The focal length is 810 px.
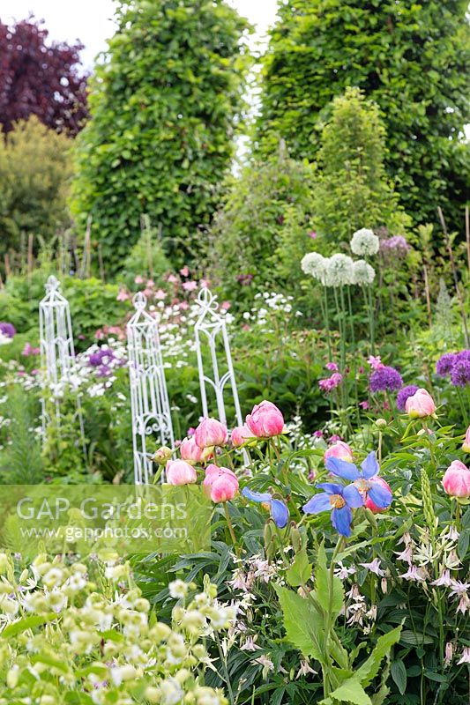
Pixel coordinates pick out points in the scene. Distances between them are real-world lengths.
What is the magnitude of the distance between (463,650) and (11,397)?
11.3ft

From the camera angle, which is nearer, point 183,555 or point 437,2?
point 183,555

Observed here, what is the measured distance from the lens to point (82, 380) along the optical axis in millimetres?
4523

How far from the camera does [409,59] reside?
6988 millimetres

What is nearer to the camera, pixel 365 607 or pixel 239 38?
pixel 365 607

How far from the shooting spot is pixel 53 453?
4.27m

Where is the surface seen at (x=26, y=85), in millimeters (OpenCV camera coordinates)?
(-4340, -5582, 16812)

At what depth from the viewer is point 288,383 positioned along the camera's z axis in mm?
4070

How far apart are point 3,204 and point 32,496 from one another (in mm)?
9663

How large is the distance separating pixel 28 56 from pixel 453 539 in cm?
1772

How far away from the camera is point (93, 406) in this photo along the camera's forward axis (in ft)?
15.2

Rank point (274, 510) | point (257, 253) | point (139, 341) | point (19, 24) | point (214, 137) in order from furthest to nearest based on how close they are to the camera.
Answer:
point (19, 24)
point (214, 137)
point (257, 253)
point (139, 341)
point (274, 510)

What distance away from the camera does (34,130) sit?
13.8 m

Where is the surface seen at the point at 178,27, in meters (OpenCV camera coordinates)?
(-0.53, -3.07, 7.62)

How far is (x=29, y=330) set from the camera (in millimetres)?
6801

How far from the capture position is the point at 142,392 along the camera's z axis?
13.8 ft

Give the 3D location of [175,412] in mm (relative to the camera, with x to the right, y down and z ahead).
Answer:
(-303, 305, 4074)

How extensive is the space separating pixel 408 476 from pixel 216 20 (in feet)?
23.2

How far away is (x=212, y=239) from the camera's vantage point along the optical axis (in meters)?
6.29

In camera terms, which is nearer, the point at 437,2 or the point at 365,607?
the point at 365,607

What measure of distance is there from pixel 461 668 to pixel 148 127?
695cm

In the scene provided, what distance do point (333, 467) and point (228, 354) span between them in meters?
1.82

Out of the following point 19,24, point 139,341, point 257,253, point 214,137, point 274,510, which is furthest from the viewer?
point 19,24
